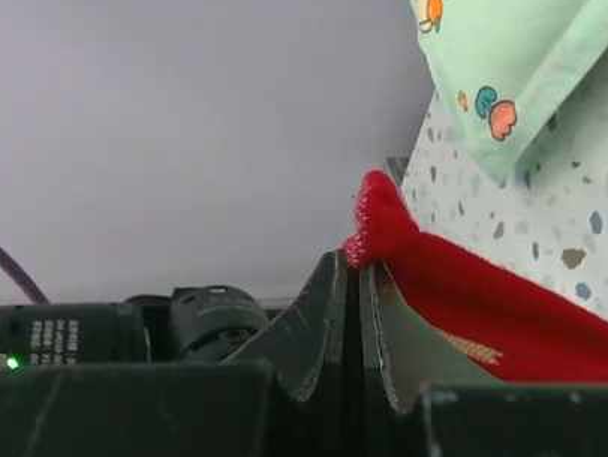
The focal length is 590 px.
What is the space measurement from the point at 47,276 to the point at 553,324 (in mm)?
794

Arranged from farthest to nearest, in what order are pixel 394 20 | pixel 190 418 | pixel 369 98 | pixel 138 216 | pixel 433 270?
pixel 138 216 > pixel 369 98 > pixel 394 20 > pixel 433 270 > pixel 190 418

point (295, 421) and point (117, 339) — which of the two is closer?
point (295, 421)

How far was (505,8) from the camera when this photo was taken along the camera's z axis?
0.348 metres

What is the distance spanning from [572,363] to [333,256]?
0.070 meters

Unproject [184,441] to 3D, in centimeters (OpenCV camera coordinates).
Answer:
(-0.6, 1.1, 3.3)

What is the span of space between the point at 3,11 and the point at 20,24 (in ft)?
0.055

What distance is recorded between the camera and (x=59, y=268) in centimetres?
82.1

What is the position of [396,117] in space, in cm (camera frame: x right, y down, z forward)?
(11.3, -13.6, 71.1)

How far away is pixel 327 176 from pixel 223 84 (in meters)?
0.197

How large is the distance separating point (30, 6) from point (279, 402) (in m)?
0.596

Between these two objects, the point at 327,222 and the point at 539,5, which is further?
the point at 327,222

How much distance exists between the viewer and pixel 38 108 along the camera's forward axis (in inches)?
24.62

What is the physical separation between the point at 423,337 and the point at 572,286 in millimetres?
373

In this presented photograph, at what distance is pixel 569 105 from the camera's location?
0.410 m

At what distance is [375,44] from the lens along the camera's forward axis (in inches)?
24.67

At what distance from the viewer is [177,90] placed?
2.085 ft

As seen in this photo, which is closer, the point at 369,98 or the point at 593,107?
the point at 593,107

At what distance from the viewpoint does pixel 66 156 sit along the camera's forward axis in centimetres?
68.0

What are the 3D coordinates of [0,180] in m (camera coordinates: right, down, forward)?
(-0.340, -0.055, 0.691)

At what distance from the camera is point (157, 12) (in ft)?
1.849

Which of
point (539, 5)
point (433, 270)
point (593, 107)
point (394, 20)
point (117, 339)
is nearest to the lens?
point (433, 270)

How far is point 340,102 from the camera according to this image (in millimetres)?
681
